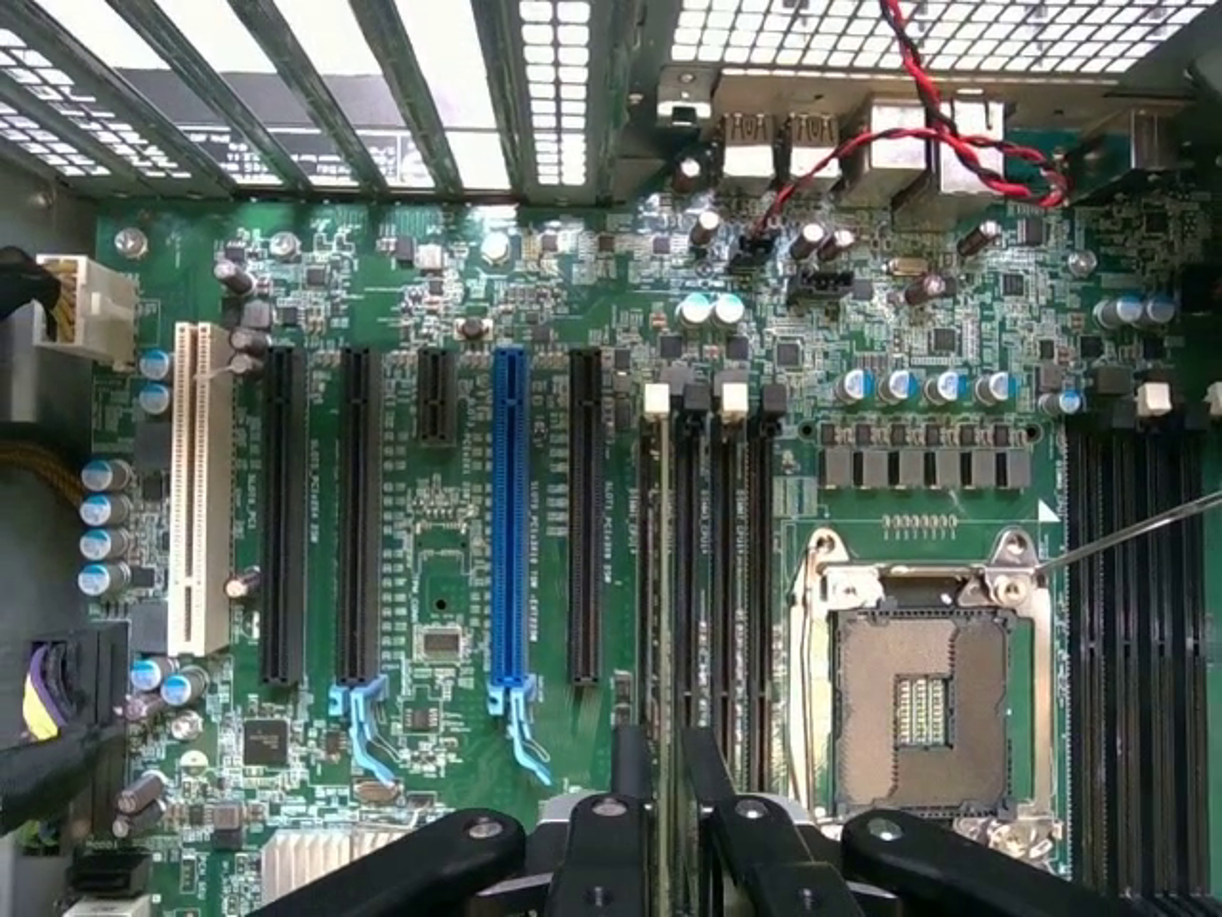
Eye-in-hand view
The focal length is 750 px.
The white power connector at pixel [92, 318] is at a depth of 7 in.
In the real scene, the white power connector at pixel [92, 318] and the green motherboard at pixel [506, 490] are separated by 4 in, point to point.
